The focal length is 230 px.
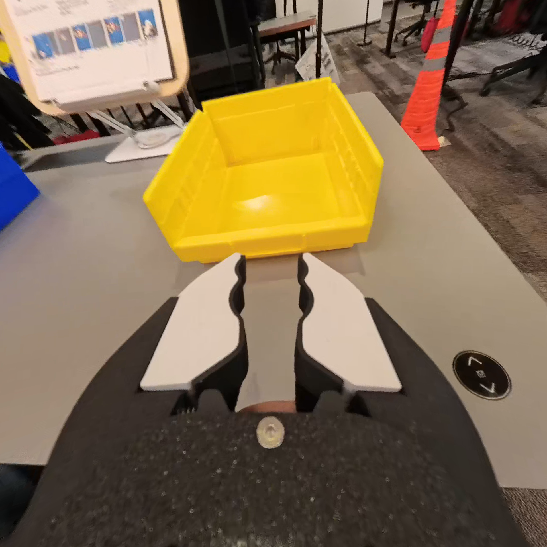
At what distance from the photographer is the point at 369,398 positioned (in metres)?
0.060

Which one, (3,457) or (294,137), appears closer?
(3,457)

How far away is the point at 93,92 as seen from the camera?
427 mm

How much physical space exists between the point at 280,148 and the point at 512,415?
0.447m

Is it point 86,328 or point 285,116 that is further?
point 285,116

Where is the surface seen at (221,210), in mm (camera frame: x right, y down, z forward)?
(-81, -98, 359)

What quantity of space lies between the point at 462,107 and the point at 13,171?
9.073 feet

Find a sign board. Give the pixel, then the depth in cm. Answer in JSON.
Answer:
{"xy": [91, 50], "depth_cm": 41.6}

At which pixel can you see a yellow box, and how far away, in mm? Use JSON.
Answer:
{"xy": [266, 189], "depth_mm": 375}

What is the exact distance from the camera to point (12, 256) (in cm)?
37.1

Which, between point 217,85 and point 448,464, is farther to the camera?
point 217,85

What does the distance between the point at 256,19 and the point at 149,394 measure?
206.9 cm

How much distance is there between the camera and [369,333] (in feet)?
0.255

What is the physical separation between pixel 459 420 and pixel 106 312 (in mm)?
319

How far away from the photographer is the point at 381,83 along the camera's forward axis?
2.592 meters

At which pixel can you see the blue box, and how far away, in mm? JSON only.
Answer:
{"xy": [14, 189], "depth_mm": 458}

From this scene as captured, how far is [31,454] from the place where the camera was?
0.608 ft

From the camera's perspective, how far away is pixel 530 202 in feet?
3.790

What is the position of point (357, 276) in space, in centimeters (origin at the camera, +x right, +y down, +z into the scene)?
(8.9, 0.3, 24.4)

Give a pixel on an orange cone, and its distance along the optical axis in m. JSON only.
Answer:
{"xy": [429, 83], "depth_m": 1.387}

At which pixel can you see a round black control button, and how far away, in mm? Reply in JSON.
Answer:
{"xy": [481, 375], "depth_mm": 171}

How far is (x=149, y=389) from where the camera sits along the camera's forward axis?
0.061m
